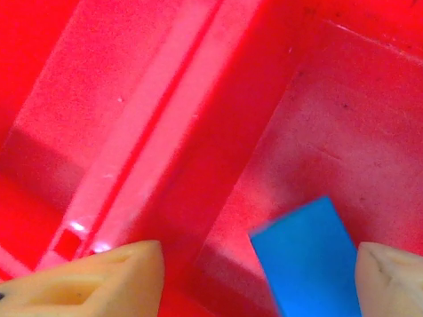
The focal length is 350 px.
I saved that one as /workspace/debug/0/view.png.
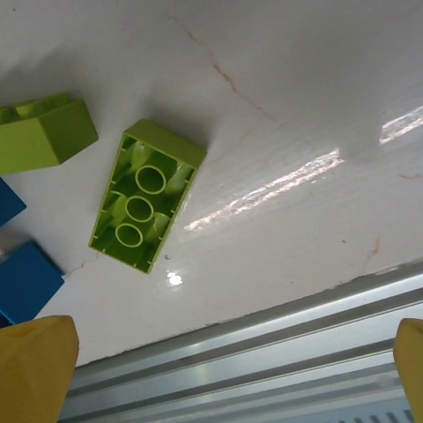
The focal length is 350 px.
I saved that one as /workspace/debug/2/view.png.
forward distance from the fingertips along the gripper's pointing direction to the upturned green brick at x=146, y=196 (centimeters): 7
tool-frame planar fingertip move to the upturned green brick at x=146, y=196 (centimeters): 4 to the left and 1 up
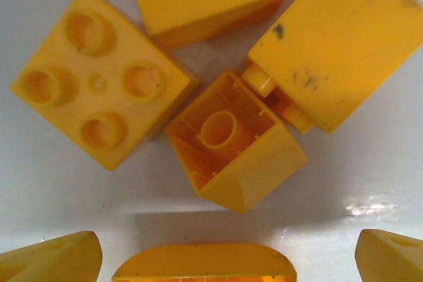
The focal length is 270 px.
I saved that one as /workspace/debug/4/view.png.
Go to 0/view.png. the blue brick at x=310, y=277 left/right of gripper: right
